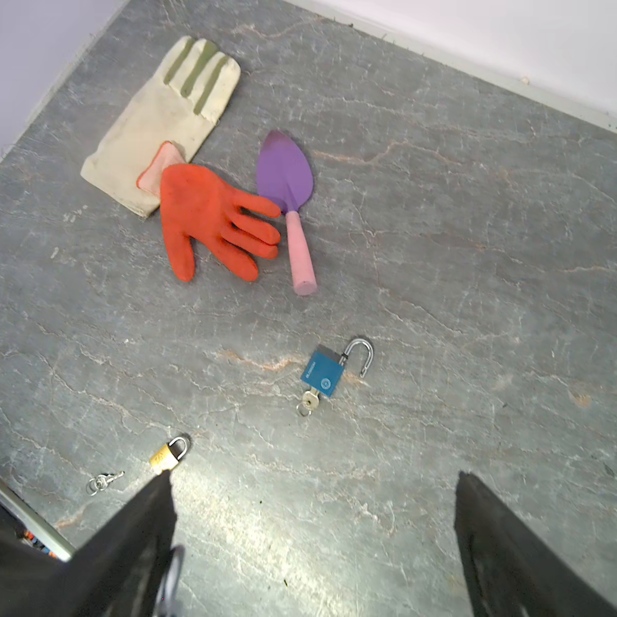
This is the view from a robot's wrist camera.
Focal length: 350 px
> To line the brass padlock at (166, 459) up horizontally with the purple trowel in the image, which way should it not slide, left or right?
left
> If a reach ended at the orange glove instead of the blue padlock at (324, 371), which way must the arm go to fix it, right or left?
right
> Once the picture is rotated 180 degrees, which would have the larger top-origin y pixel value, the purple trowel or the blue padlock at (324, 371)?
the purple trowel
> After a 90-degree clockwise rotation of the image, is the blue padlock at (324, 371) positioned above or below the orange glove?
below
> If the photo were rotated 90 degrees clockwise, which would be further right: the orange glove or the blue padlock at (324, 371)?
the orange glove
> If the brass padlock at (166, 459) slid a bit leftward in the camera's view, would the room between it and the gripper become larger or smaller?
larger
